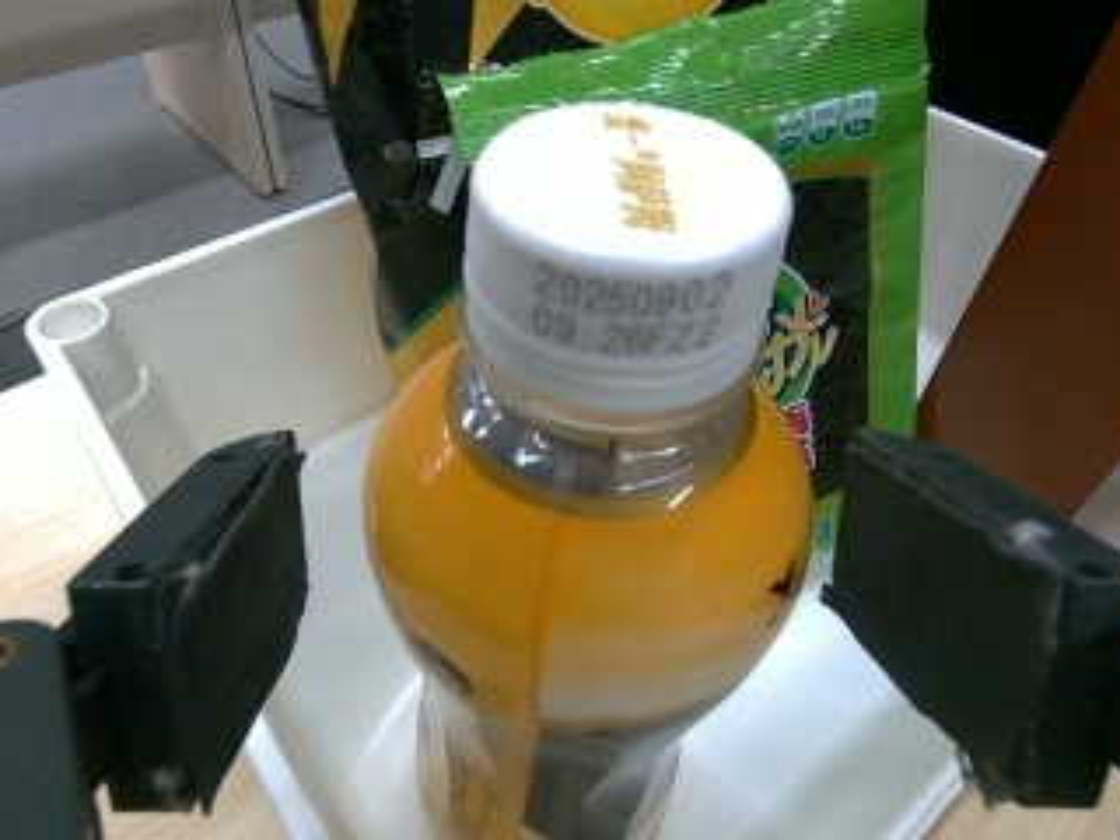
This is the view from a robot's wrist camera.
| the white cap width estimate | 0.028 m. |
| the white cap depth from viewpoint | 0.067 m. |
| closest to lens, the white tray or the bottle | The bottle. |
